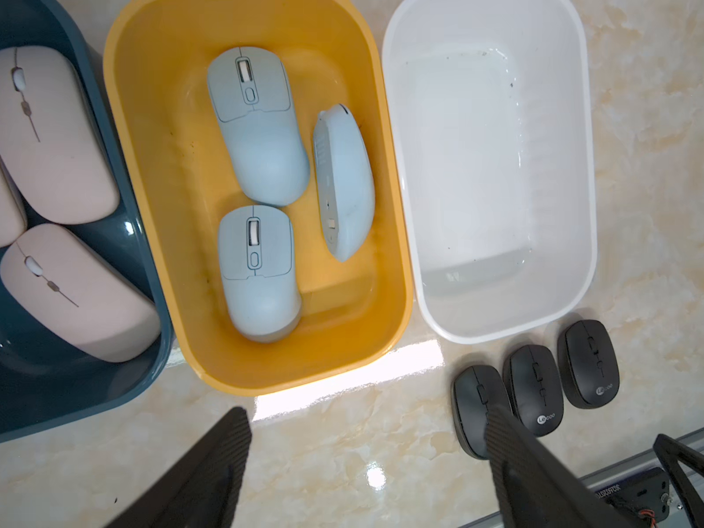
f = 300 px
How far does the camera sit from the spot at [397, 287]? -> 233 mm
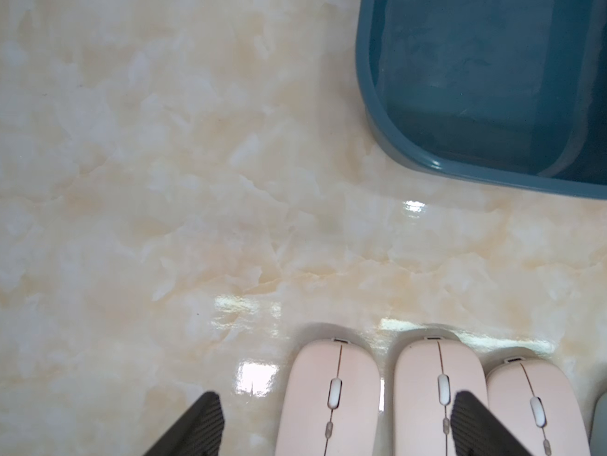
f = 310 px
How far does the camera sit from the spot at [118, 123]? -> 210 mm
